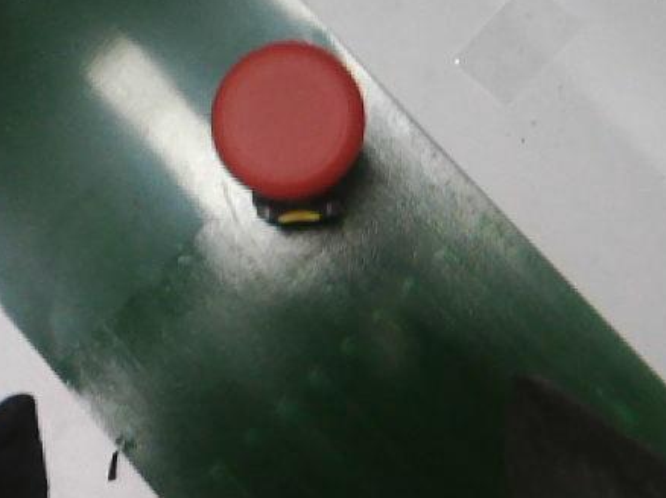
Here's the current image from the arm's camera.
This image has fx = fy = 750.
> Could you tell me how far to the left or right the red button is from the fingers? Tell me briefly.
To be in line with the red button, the fingertips should slide 2 millimetres right.
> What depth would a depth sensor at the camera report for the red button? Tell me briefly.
The red button sits 196 millimetres from the camera.
